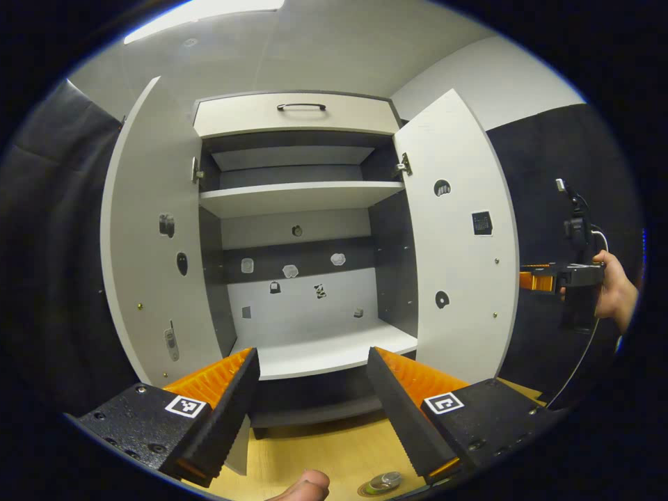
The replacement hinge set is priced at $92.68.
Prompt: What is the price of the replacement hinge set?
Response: The replacement hinge set costs $92.68.

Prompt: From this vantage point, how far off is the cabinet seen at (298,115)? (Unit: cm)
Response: 42.1 cm.

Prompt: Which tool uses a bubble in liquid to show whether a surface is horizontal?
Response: A spirit level uses a bubble to show whether a surface is horizontal.

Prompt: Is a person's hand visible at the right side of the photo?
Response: Yes, a hand can be seen at the right side.

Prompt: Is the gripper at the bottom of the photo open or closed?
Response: The gripper is open.

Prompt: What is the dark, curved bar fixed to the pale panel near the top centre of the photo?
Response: It is a handle.

